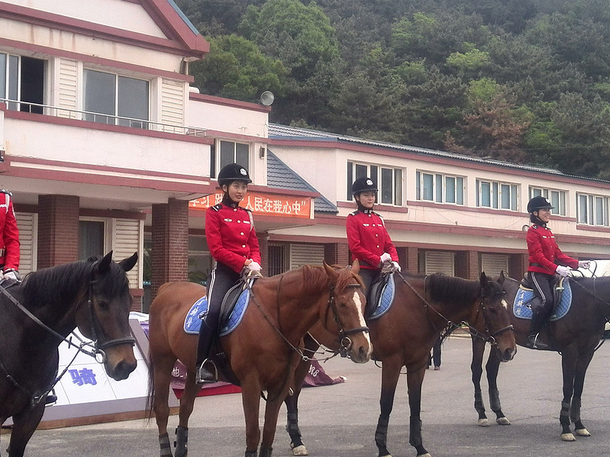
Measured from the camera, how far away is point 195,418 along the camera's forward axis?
12.0 meters

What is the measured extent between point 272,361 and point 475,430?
14.8ft

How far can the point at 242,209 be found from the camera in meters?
8.69

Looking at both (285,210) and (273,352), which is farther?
(285,210)

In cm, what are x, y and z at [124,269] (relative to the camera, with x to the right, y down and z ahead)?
(-133, 30, 595)

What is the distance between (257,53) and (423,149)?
26.2 metres

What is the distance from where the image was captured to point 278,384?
23.8ft

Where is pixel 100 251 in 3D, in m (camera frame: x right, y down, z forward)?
(-5.68, 0.64, 22.54)

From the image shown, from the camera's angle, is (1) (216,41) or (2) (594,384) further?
(1) (216,41)

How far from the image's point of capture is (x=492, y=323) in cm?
944

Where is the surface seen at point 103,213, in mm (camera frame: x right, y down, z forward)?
(-5514, -417, 22219)

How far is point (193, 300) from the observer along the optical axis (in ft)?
29.0

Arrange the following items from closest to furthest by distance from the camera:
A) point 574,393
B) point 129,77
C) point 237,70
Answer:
point 574,393, point 129,77, point 237,70

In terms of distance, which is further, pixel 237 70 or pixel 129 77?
pixel 237 70

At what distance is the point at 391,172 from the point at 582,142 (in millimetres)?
29138

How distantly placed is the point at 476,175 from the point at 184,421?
1228 inches

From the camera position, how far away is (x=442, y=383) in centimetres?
1600

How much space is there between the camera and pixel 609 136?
56.9 metres

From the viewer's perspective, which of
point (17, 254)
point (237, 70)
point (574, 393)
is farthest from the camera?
point (237, 70)

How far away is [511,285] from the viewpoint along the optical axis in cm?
1171

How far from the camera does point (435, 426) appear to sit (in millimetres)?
10946

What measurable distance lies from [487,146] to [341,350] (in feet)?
186

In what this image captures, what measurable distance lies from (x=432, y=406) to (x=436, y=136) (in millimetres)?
52100
